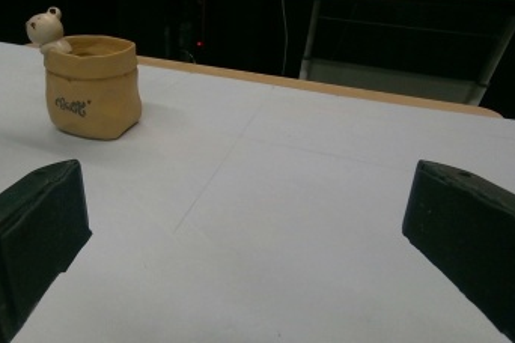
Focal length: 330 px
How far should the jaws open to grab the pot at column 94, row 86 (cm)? 7.9 centimetres or so.
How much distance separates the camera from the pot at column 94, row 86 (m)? Approximately 0.267 metres.
